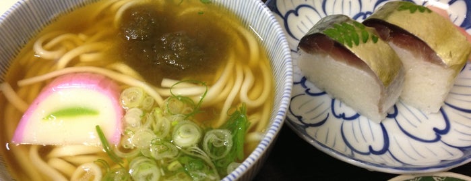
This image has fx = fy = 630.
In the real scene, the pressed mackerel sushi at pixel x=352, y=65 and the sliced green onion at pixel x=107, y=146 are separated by 0.147 meters, point to point.
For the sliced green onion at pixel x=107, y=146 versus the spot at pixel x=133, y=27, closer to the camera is the sliced green onion at pixel x=107, y=146.
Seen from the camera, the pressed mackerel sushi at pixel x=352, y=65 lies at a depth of 0.358 meters.
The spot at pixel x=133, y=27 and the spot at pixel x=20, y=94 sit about 0.070 meters from each other.
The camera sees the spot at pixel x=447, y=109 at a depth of 0.378 meters.
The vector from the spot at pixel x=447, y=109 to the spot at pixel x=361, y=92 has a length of 0.057 meters.
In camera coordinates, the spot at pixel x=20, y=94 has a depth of 0.304 meters.
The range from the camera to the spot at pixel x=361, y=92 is 0.364 meters.
